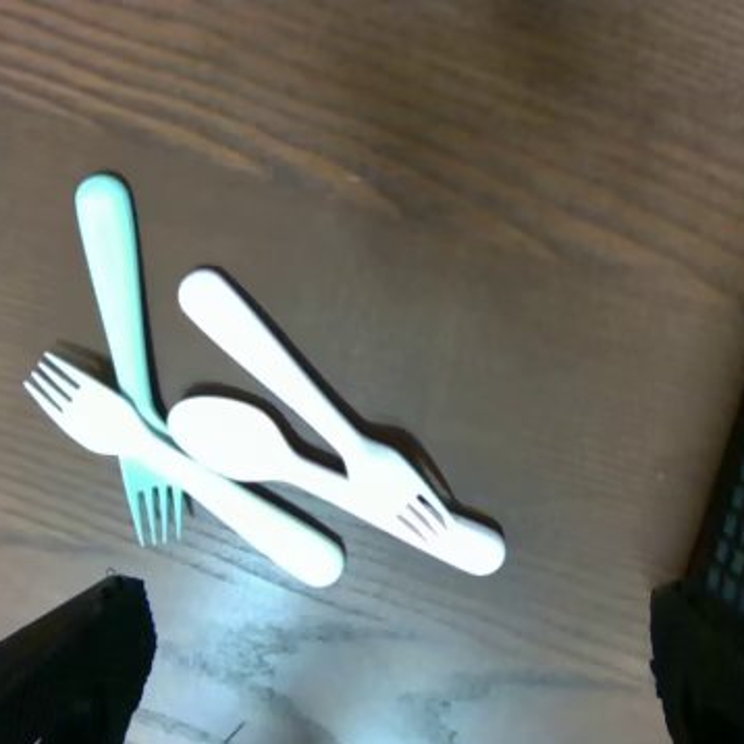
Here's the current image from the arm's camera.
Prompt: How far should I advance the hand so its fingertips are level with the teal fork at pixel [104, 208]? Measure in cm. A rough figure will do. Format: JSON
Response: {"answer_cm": 22}

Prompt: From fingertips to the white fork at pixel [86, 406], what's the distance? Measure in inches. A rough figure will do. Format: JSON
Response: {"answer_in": 9}

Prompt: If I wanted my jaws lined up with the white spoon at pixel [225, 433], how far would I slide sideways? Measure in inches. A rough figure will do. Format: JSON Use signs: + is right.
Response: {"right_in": -3}

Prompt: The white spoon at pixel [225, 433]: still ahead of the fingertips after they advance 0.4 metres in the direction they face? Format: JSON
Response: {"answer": false}

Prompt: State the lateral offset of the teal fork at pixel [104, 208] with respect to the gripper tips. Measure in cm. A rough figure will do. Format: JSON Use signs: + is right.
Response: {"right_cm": -12}

